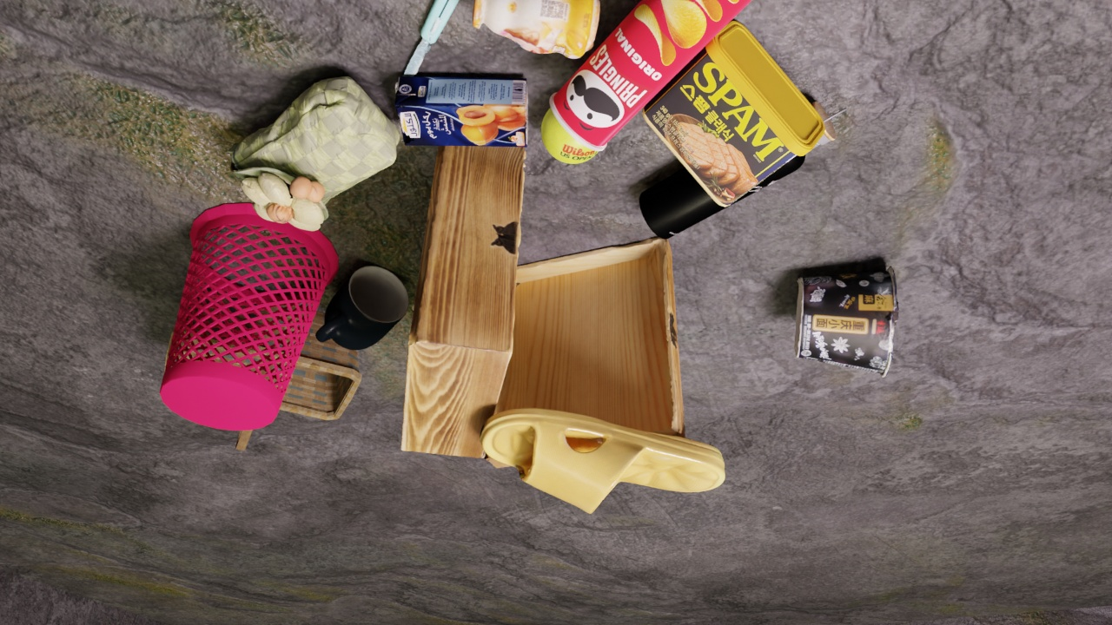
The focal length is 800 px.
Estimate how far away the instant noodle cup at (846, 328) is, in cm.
101.3
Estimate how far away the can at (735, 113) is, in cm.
75.3
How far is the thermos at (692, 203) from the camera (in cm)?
84.2
